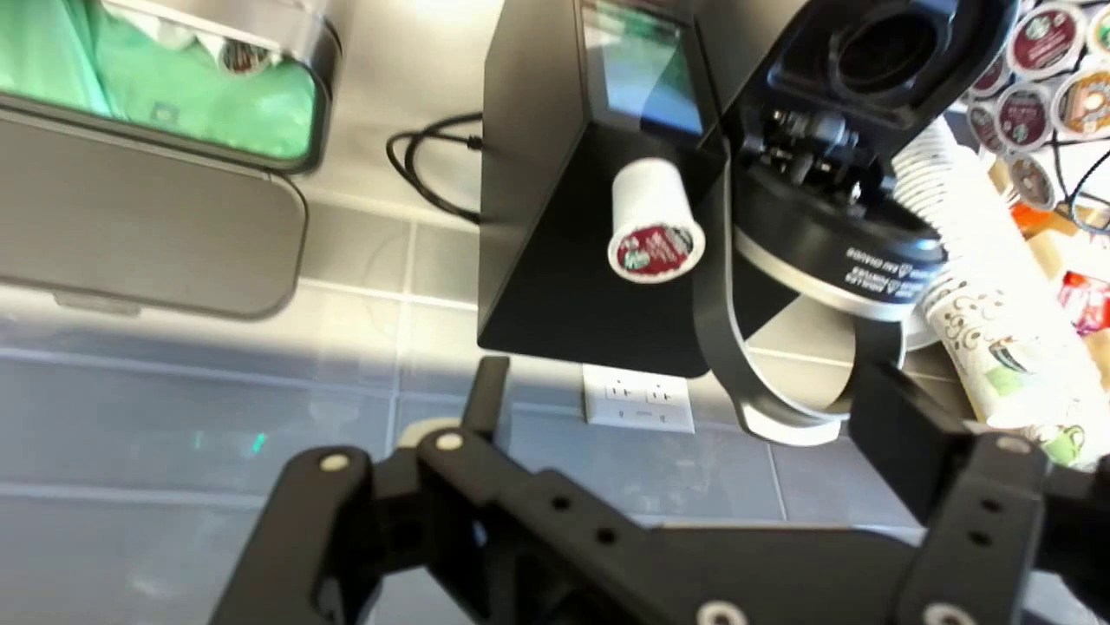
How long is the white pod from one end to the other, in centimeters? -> 6.4 centimetres.
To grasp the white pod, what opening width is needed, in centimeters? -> 4.1 centimetres.
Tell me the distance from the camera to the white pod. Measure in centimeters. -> 29.2 centimetres.
